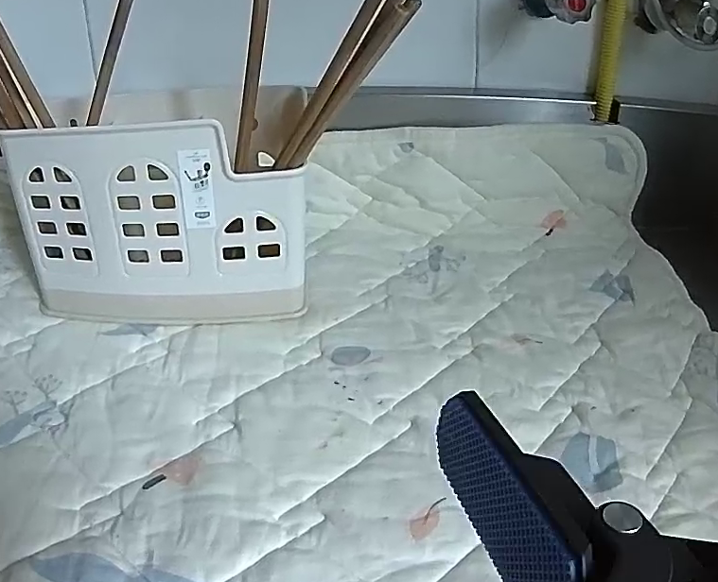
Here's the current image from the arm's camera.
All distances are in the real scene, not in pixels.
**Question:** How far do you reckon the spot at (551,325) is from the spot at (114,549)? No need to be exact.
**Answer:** Around 30 cm

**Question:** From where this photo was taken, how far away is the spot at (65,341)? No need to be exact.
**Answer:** Around 35 cm

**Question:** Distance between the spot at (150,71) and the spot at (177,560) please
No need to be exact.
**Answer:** Around 39 cm

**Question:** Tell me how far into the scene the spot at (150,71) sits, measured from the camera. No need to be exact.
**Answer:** Around 45 cm

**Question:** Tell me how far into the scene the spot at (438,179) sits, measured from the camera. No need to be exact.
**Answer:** Around 48 cm

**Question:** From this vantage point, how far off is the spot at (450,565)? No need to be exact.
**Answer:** Around 24 cm

